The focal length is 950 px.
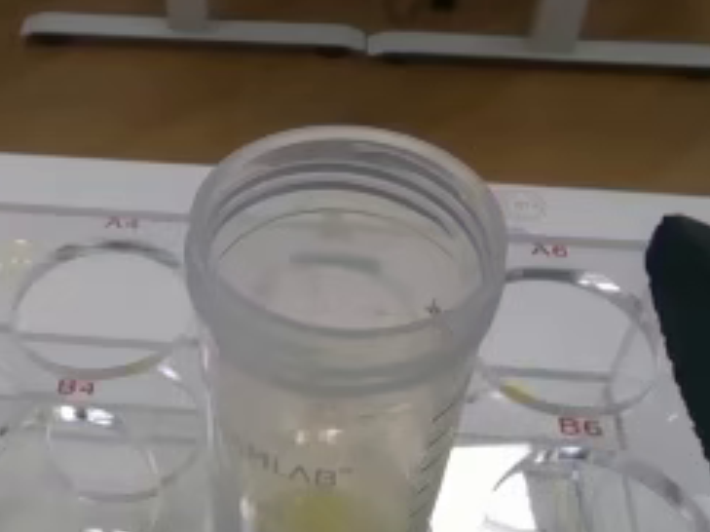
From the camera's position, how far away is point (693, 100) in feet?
5.26

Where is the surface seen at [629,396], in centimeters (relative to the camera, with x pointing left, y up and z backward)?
(-6.0, -2.9, -22.1)

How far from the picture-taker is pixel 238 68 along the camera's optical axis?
62.26 inches

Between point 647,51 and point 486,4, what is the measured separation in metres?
0.30

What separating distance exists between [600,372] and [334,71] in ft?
4.60

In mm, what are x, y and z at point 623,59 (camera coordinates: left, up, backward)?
(-428, 333, -1624)

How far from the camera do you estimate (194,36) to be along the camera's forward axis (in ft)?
5.24

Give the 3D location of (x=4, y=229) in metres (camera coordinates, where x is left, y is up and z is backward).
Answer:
(0.066, 0.007, -0.173)

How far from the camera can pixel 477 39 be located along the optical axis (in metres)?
1.63

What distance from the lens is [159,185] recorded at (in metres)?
0.28

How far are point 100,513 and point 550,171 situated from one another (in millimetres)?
1323

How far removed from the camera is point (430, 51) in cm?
161.0

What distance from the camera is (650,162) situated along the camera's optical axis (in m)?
1.49

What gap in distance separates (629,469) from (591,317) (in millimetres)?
49

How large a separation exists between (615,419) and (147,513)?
0.338 feet

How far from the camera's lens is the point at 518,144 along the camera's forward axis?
149.2 centimetres

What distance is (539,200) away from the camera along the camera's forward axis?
0.28 metres
